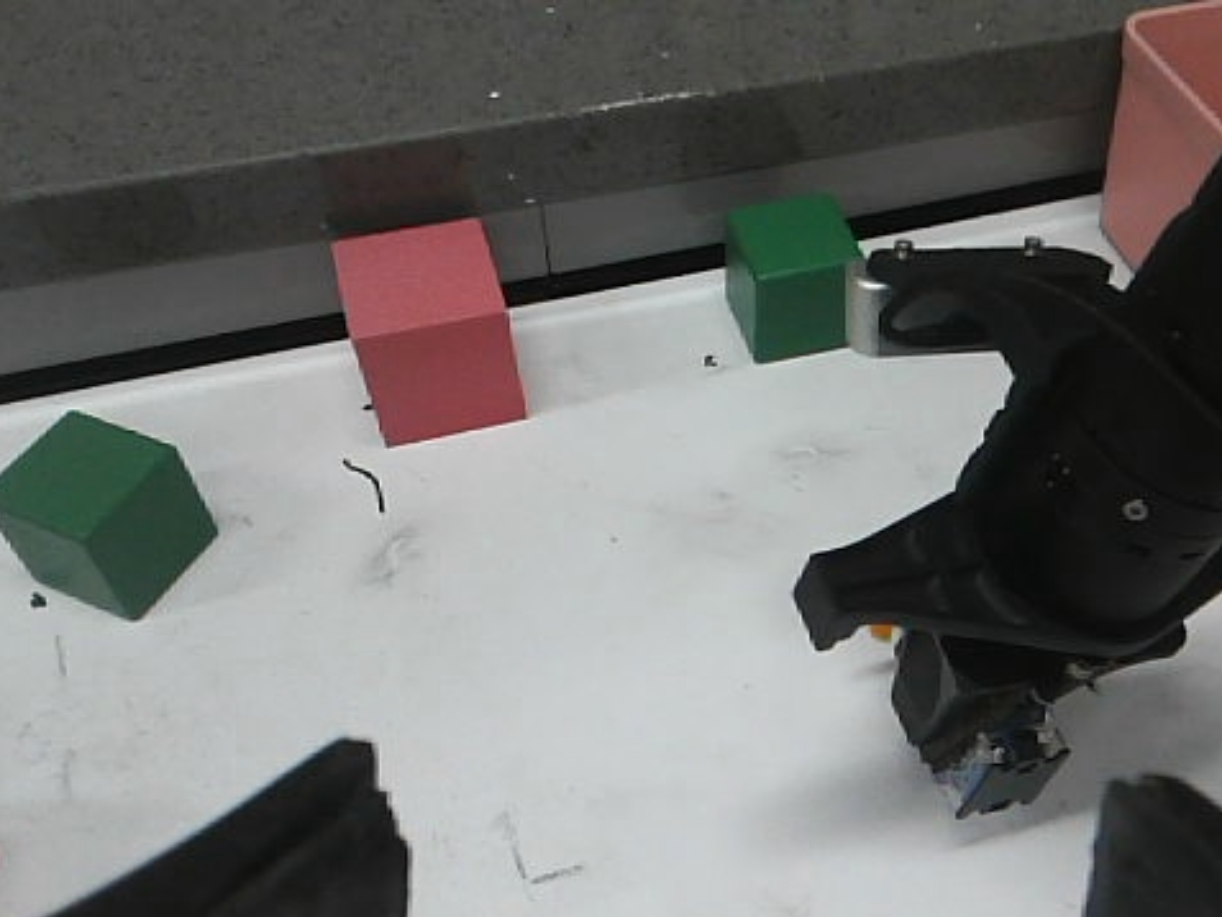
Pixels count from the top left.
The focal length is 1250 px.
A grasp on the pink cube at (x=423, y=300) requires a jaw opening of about 56mm.
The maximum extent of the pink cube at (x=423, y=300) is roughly 81mm.
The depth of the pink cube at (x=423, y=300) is 479mm.
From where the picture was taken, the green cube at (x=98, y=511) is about 427mm away.
